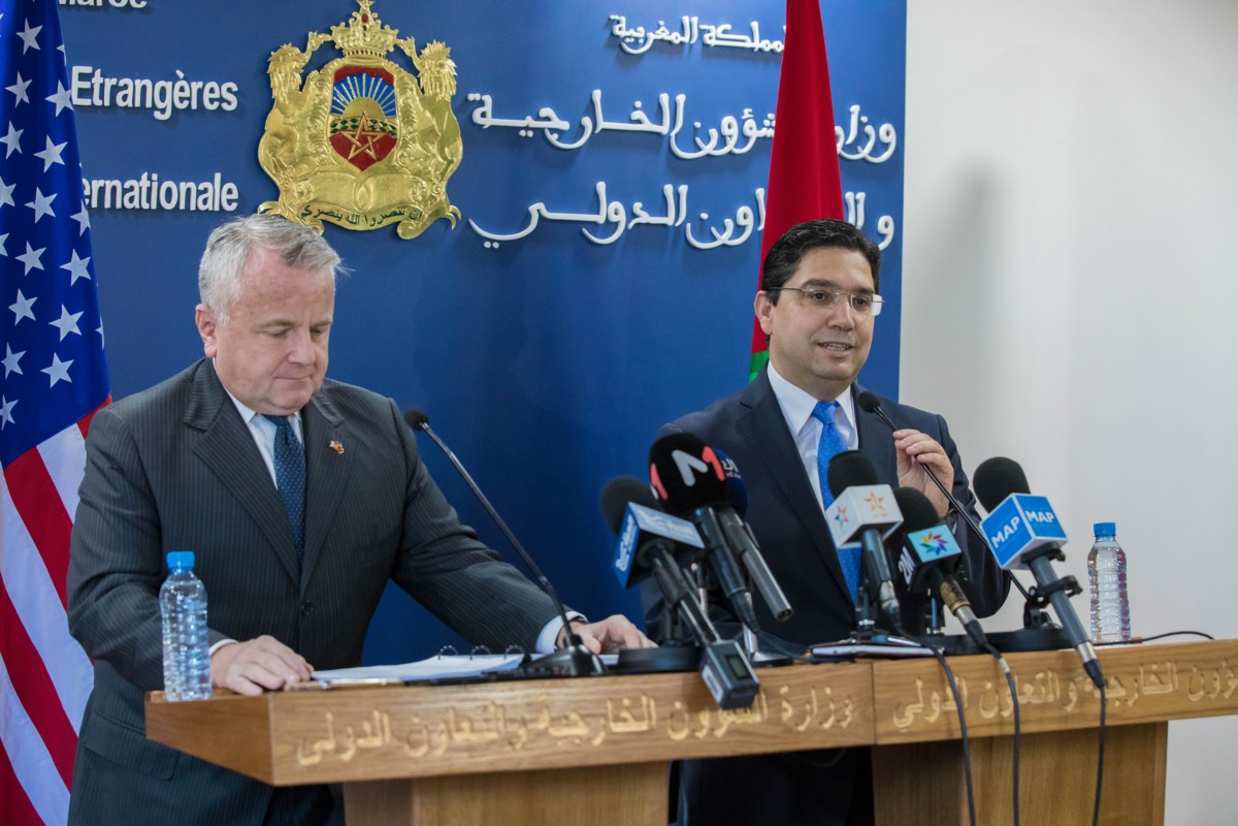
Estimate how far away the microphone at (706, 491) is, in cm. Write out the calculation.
Edge pixels: (687, 433), (741, 621)
Physical size across the line of sight ≈ 18.5 cm
Size in the image = √((741 − 687)² + (621 − 433)²) = 196 px
Focal length ≈ 3230 px
Depth = focal length × physical size ÷ size in the image = 3230 × 18.5 ÷ 196 = 304.9 cm
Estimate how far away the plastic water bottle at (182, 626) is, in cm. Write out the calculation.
Edge pixels: (180, 551), (188, 700)
Physical size across the line of sight ≈ 14.6 cm
Size in the image = √((188 − 180)² + (700 − 551)²) = 149 px
Depth = focal length × physical size ÷ size in the image = 3230 × 14.6 ÷ 149 = 316.5 cm
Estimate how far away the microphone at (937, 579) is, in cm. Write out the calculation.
Edge pixels: (895, 490), (989, 651)
Physical size across the line of sight ≈ 18.1 cm
Size in the image = √((989 − 895)² + (651 − 490)²) = 186 px
Depth = focal length × physical size ÷ size in the image = 3230 × 18.1 ÷ 186 = 314.3 cm
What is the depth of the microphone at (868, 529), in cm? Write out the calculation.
Edge pixels: (839, 453), (901, 632)
Physical size across the line of sight ≈ 18.2 cm
Size in the image = √((901 − 839)² + (632 − 453)²) = 189 px
Depth = focal length × physical size ÷ size in the image = 3230 × 18.2 ÷ 189 = 311.0 cm
